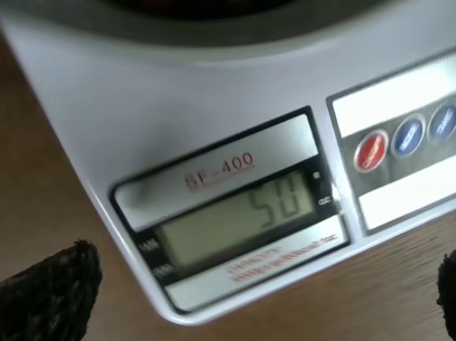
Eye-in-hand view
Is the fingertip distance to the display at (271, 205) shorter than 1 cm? nope
